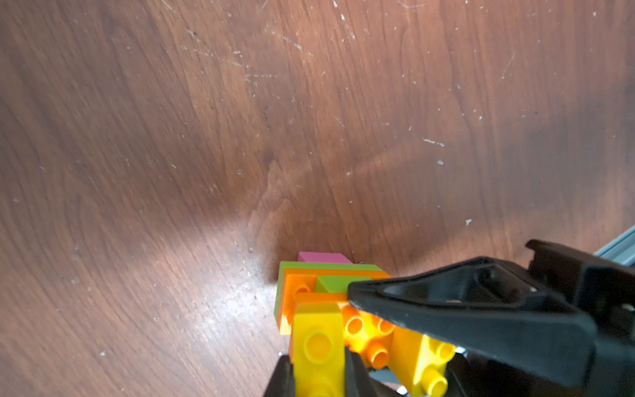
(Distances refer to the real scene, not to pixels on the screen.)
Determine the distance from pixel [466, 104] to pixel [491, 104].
That's roughly 2.5 centimeters.
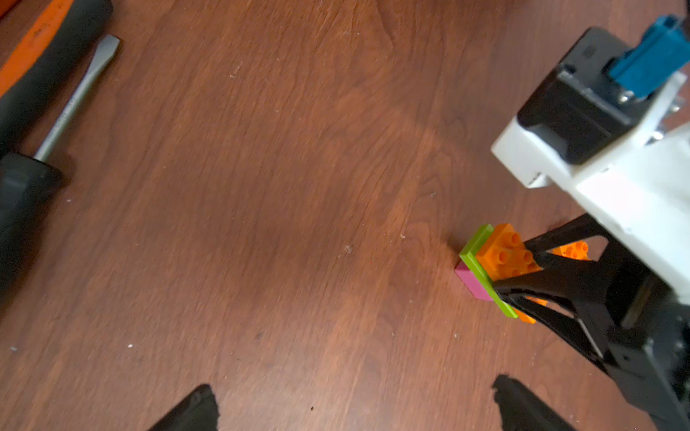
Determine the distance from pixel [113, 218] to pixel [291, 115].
That's roughly 11.8 centimeters.
